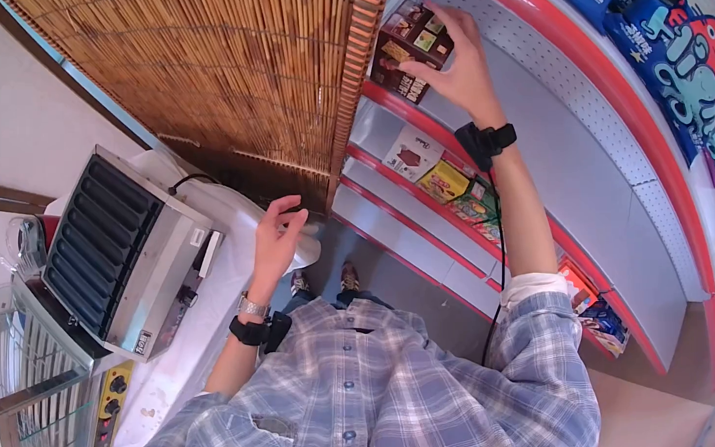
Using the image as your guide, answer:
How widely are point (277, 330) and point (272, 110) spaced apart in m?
0.336

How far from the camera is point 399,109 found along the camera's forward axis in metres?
0.485

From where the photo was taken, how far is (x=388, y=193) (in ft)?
3.412

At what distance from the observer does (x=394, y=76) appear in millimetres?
403

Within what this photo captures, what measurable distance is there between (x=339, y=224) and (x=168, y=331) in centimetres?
110.3

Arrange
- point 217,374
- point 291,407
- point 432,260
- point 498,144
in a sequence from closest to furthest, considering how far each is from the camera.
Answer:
1. point 291,407
2. point 498,144
3. point 217,374
4. point 432,260

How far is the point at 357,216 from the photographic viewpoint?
1.538m

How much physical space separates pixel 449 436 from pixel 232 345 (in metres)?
0.326

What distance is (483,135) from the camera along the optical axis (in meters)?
0.351

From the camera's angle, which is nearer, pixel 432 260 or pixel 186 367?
pixel 186 367

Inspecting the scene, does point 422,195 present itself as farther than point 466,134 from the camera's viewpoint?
Yes

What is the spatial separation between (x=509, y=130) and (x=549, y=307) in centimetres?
22.0

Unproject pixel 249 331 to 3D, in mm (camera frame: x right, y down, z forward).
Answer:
(-154, 156, 392)

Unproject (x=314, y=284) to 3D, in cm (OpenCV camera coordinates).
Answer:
(-21.4, 30.8, 149.4)

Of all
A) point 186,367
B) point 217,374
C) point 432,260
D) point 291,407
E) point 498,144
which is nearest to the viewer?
point 291,407

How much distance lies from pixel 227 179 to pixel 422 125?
0.639 meters

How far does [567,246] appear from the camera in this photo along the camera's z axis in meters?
0.468

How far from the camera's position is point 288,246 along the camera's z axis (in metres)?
0.422

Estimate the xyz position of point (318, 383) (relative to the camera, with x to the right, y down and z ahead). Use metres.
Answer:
(-0.042, 0.185, 0.311)

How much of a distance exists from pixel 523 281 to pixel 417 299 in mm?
1397

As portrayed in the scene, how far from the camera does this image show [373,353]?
37.3cm

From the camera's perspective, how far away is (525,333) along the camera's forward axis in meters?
0.274

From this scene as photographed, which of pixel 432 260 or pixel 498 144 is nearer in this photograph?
pixel 498 144
